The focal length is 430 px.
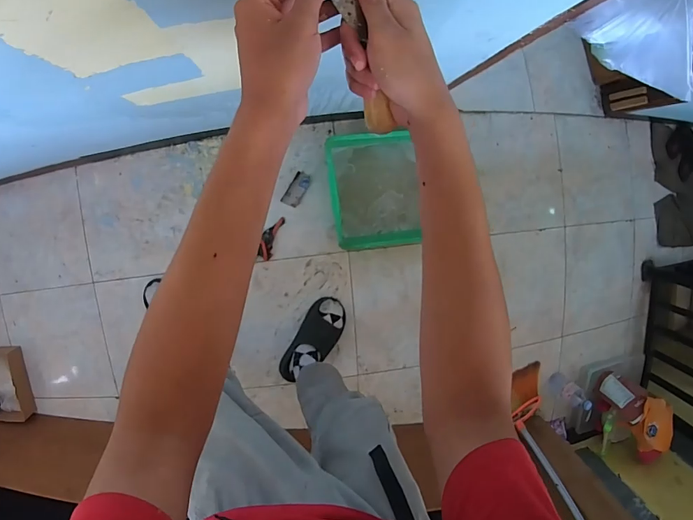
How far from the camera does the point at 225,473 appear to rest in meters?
0.56

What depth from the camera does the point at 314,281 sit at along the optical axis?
1311mm

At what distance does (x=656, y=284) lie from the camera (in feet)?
5.16

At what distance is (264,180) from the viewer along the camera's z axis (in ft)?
0.95

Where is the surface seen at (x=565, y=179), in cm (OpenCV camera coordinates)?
(82.0, -29.0, 141.5)

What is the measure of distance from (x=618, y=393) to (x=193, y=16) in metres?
1.75

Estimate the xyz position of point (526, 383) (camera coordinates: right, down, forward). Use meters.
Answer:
(0.701, 0.445, 1.477)

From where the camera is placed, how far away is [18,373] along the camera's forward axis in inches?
44.82

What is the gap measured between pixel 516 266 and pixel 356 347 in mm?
621

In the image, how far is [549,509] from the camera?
23.3 centimetres

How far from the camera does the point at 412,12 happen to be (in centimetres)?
29.4

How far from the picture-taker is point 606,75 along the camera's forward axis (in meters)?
1.32

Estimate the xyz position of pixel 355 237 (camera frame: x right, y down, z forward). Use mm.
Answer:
(26, -63, 1224)

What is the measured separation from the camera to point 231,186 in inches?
10.87

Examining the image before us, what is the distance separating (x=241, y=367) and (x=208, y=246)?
119.1 centimetres
